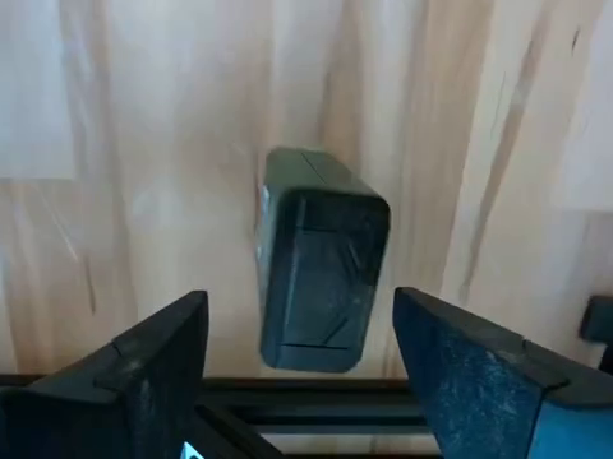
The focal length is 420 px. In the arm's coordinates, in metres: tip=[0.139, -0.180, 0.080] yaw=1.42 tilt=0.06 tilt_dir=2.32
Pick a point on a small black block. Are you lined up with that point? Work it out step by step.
Small black block: at (322, 260)
Where the gripper would land: (294, 299)
Error right in the image ≈ 0.007 m
Error up in the image ≈ 0.011 m
Image right, in the arm's axes = (cos(yaw), sin(yaw)) = (cos(1.42), sin(1.42)) = (0.150, 0.989)
Image up, in the arm's axes = (-sin(yaw), cos(yaw)) = (-0.989, 0.150)
Move = error right × image right + error up × image up = 0.007 × (0.150, 0.989) + 0.011 × (-0.989, 0.150) = (-0.010, 0.009) m
New position = tip + move = (0.139, -0.180) + (-0.010, 0.009) = (0.129, -0.171) m
Length of the move = √((-0.010)² + 0.009²) = 0.013 m
Lined up (within 0.02 m)? 0.013 < 0.02, so yes
